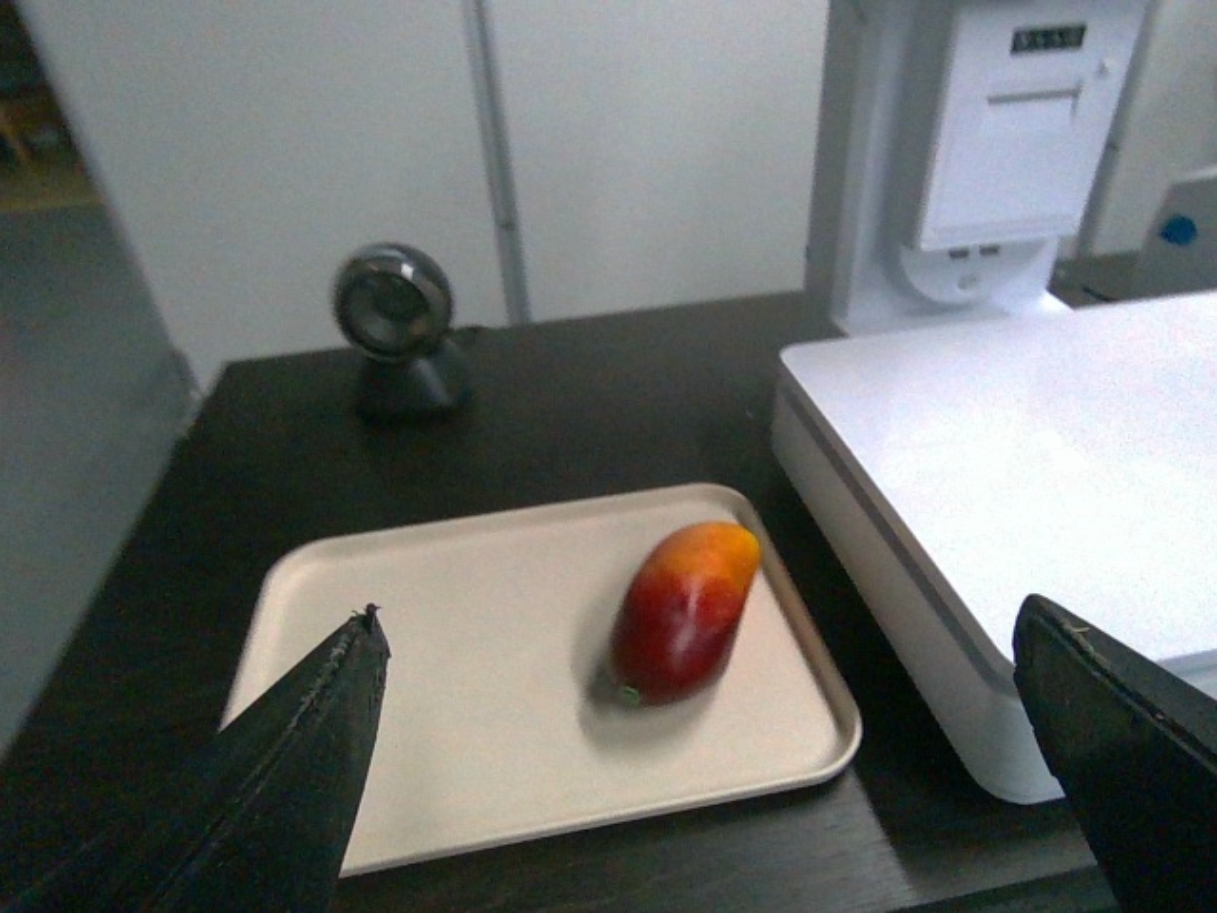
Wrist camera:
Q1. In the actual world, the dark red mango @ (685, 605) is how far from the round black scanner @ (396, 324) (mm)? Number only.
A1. 354

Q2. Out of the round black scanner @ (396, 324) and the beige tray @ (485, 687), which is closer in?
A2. beige tray

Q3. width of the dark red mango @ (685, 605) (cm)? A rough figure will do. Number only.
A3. 6

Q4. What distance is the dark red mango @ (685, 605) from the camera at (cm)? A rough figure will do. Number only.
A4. 36

